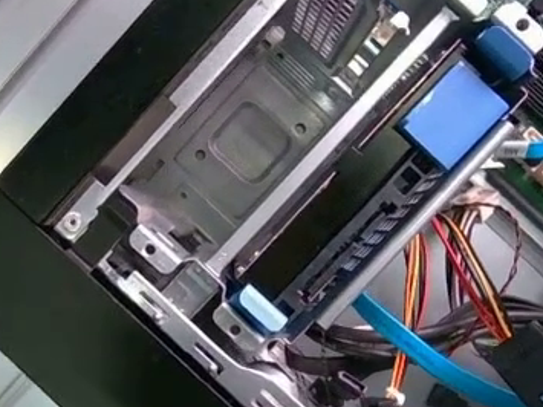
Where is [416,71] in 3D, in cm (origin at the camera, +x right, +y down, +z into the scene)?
(4.4, -4.0, 19.4)

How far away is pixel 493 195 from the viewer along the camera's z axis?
0.334 m

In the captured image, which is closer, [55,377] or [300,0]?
[55,377]

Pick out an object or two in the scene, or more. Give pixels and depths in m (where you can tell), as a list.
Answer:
- disk (367, 239): 0.197 m
- blue data cable (427, 366)

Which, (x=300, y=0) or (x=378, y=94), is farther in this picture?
(x=300, y=0)

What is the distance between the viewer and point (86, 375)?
0.549 feet

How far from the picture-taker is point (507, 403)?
19.4 cm

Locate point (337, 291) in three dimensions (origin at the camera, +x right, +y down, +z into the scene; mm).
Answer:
(21, 28, 196)

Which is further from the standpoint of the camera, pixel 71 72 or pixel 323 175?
pixel 71 72

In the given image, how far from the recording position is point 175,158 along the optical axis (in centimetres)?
33.8

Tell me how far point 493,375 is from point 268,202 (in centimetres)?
22.1

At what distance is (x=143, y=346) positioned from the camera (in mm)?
168

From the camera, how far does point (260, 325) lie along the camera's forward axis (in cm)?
18.1

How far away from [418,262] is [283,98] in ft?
0.388

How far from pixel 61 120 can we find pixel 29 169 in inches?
0.66

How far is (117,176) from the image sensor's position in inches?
6.90

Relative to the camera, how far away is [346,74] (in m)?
0.322

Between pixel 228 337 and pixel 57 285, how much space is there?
0.185 ft
